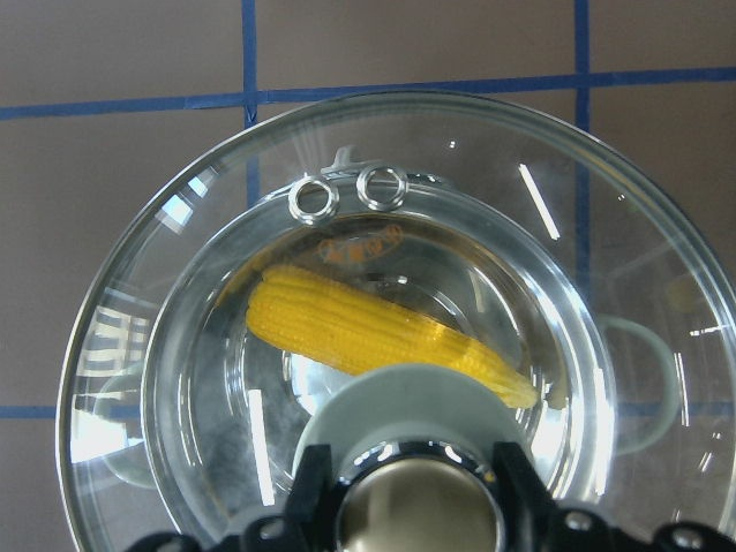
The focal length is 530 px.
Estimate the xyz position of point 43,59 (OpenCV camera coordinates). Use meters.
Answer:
(-0.253, -0.169, 0.415)

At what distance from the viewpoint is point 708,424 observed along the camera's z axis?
209 millimetres

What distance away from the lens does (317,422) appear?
16.0 centimetres

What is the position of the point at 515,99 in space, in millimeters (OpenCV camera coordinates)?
(106, -127, 381)

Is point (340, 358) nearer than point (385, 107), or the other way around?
point (385, 107)

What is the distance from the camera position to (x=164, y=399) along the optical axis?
0.229 metres

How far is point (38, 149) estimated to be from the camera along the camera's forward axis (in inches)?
16.52

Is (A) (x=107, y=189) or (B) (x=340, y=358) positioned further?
(A) (x=107, y=189)

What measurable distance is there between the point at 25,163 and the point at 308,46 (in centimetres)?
24.1

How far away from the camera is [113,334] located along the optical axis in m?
0.211

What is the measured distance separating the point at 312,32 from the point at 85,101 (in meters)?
0.184

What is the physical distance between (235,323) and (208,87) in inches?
9.06

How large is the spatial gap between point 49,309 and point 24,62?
19.5 centimetres

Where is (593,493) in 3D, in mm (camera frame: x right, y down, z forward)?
(106, 103, 250)

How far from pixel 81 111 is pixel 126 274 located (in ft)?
0.897

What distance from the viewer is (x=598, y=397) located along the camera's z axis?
0.832ft

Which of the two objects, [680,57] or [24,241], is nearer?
[680,57]

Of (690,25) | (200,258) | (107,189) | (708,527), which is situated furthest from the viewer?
(107,189)

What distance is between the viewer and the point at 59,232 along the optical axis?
1.384 feet

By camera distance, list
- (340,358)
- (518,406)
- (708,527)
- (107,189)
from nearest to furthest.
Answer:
(708,527), (340,358), (518,406), (107,189)

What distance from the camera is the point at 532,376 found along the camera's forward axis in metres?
0.278

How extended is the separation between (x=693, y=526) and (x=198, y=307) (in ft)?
0.627

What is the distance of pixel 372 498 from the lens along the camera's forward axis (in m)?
0.133
